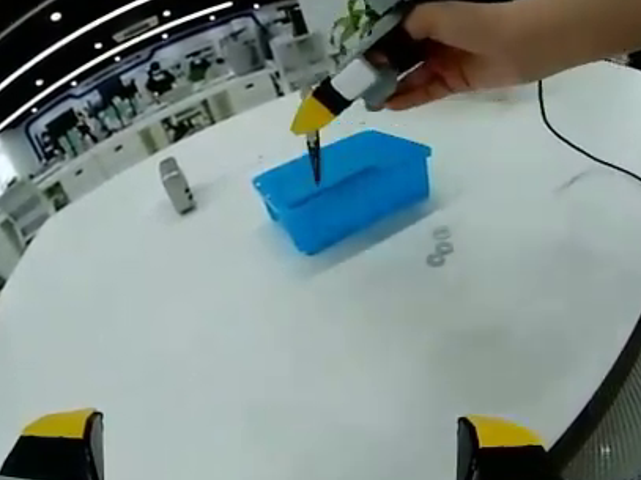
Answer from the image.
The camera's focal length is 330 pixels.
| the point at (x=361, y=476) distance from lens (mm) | 145 |
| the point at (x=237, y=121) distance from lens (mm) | 959 |
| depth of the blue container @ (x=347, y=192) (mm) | 300 |
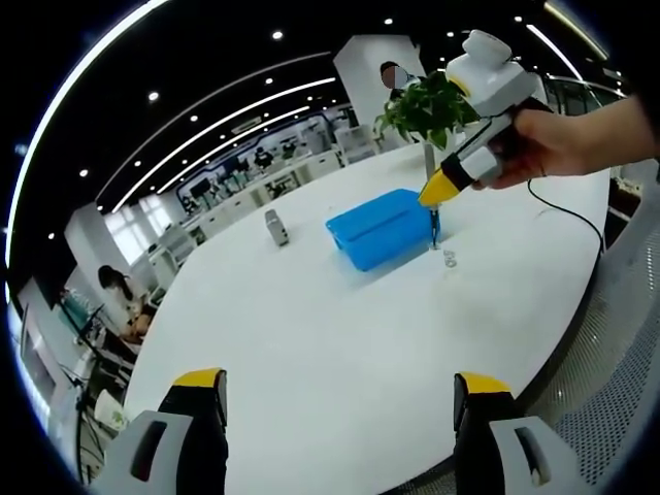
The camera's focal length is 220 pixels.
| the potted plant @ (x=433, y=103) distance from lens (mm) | 471 |
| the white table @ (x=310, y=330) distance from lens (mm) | 262 |
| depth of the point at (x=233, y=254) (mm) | 618 |
